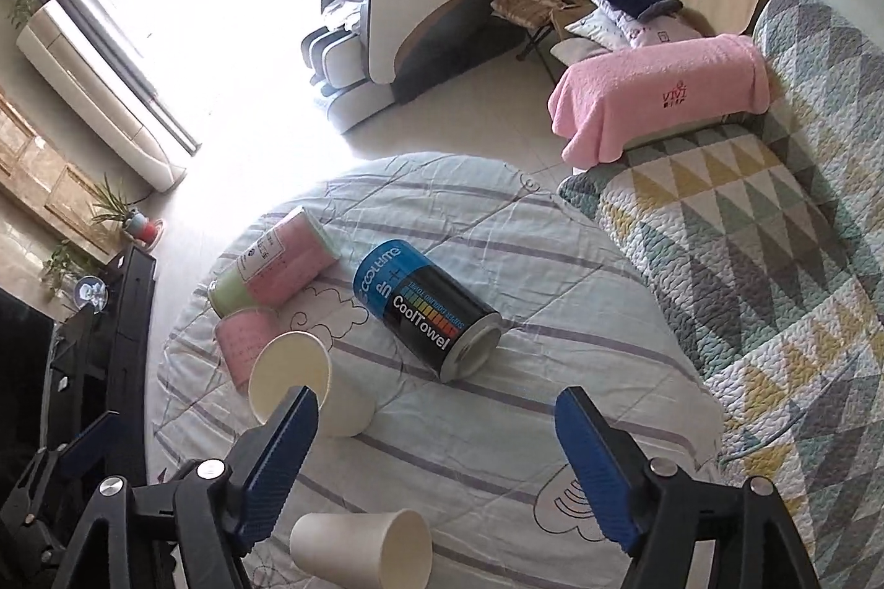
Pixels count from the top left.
- So how long's the blue-black CoolTowel can? Answer in cm. Roughly is fine.
- 12 cm.
- The blue-black CoolTowel can: how wide? Answer in cm. Roughly is fine.
- 6 cm.
- Measure the pink towel at (608, 100) to the blue-black CoolTowel can at (446, 326), straight line. Answer in cm. Roughly is fine.
- 64 cm.
- What's the z-distance of the white paper cup at (377, 555) from the camera? Answer in cm. Roughly is fine.
- 19 cm.
- What's the z-distance of the pink towel at (608, 100) from the camera? Answer in cm. Roughly is fine.
- 63 cm.
